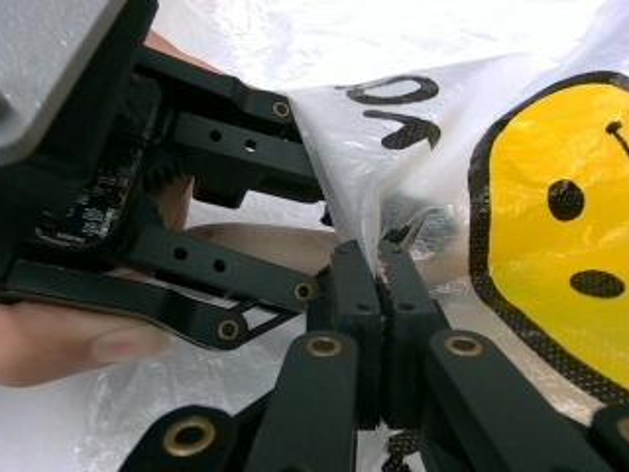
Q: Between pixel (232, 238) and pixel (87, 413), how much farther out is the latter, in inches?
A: 1.0 inches
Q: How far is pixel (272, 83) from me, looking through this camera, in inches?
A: 9.8 inches
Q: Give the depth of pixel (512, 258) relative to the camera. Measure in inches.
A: 6.3 inches
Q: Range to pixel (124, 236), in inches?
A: 3.3 inches
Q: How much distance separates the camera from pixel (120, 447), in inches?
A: 6.6 inches
